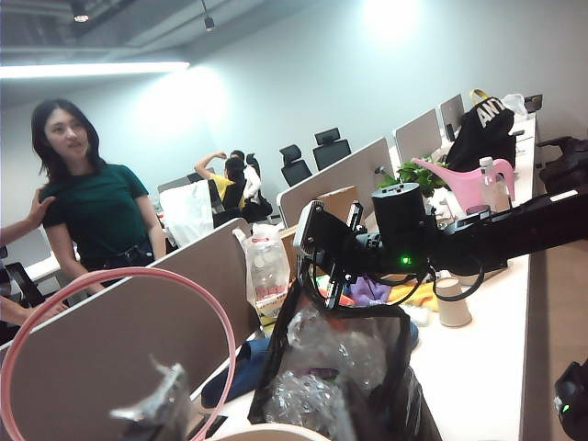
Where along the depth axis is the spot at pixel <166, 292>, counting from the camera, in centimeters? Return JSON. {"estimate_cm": 95}
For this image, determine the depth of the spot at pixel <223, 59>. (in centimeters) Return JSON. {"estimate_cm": 530}
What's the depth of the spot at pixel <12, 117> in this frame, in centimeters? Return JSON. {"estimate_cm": 466}
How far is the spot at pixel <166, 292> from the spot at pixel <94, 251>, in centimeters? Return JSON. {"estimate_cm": 89}
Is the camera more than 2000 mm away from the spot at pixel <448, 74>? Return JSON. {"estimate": true}
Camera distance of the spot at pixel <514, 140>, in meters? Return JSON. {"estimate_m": 1.99}
